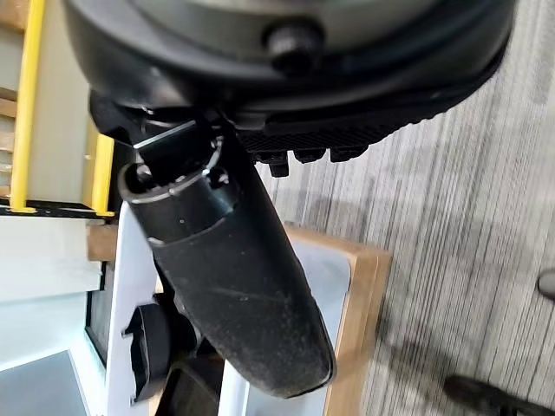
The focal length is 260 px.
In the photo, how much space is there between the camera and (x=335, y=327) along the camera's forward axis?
1.590ft

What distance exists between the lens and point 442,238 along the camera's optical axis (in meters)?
0.537

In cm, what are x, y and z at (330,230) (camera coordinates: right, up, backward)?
(15.6, -4.3, -72.7)

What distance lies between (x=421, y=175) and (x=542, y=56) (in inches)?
10.79

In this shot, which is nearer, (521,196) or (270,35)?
(270,35)

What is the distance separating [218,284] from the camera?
6.7 cm

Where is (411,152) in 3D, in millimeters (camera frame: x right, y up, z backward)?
(309, 139, -593)

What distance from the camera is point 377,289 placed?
0.579 m

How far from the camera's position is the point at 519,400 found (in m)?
0.430

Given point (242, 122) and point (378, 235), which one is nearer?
point (242, 122)

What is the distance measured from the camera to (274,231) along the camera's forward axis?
2.77 inches

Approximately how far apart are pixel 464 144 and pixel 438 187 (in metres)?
0.095

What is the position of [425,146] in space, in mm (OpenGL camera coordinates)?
(329, 148, -573)

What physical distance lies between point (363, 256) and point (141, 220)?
1.672 ft

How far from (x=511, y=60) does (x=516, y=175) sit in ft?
0.712

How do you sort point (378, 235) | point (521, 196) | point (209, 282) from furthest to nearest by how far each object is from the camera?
point (378, 235)
point (521, 196)
point (209, 282)

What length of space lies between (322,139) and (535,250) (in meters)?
0.568

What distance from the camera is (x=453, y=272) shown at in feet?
1.703

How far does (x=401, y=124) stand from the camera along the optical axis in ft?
0.211

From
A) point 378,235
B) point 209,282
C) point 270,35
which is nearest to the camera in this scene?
point 270,35

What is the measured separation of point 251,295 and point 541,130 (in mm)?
617

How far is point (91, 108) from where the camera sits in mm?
58

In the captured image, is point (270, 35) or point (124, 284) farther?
point (124, 284)
